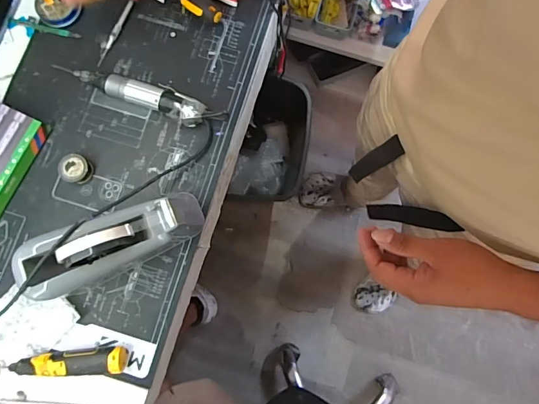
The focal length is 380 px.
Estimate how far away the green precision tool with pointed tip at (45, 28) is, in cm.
58.4
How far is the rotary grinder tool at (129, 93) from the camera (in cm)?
55.3
